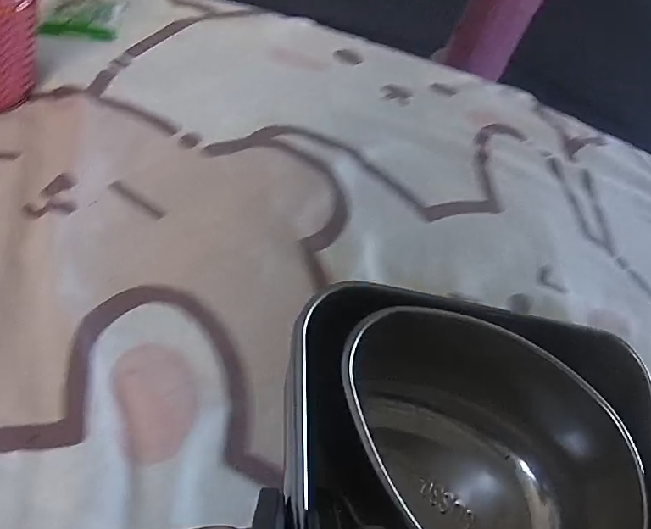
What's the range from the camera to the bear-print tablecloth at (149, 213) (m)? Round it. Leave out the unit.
0.34
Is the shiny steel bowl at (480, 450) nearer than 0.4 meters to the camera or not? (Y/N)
Y
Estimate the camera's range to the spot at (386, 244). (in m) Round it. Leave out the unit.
0.39
